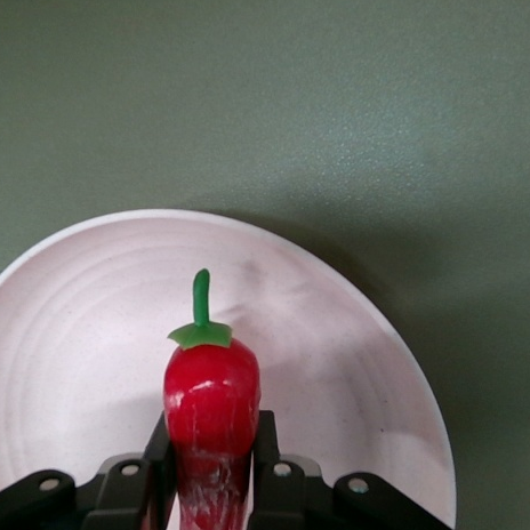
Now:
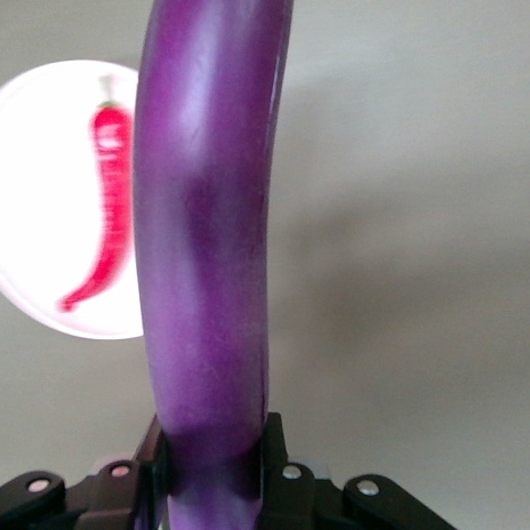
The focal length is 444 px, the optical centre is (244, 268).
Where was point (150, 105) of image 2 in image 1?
moved
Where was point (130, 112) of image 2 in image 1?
[254, 304]
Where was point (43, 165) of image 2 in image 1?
[85, 379]
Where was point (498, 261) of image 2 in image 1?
out of view
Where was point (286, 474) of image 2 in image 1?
on the gripper
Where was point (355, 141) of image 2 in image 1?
out of view
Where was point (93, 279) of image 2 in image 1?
out of view
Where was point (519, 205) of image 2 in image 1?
out of view
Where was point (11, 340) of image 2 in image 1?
out of view
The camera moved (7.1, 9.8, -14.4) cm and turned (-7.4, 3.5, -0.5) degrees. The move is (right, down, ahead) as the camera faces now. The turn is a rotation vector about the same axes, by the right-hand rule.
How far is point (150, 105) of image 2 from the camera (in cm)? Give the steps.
Match in image 1: it moved, so can't triangulate
Depth by eye: about 9.8 cm
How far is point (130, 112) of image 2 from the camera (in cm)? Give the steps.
Match in image 1: (254, 304)
Lens distortion: small
With the camera's turn undone = (254, 304) rotated by (7.4, -3.5, 0.5) degrees = (227, 247)
Disparity in y = 247 - 112 = 135 px
Pixels from centre = 247 - 268 = -21 px
Depth = (focal length * move down - pixels from centre * move ahead) / disparity = (444 * 9.8 - (-21) * (-14.4)) / 135 = (4351.2 - 302.4) / 135 = 4048.8 / 135 = 30.0 cm
